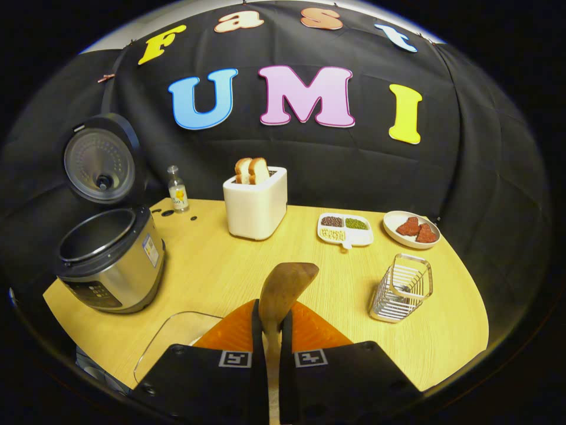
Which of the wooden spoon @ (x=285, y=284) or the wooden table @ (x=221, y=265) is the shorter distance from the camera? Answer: It looks like the wooden spoon is nearer.
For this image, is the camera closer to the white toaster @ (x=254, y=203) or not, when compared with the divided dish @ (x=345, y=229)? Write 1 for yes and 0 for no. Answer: 1
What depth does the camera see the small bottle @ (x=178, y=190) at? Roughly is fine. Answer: 57 centimeters from the camera.
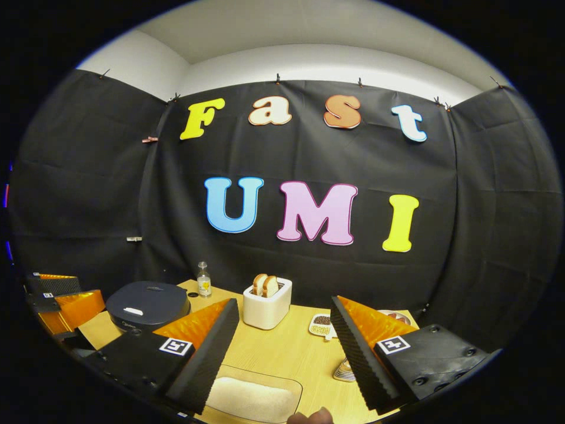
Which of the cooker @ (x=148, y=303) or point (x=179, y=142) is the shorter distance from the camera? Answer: It looks like the cooker @ (x=148, y=303) is nearer.
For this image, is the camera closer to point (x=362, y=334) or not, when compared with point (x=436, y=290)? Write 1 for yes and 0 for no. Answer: 1
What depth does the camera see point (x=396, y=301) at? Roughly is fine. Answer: 75 centimeters from the camera.
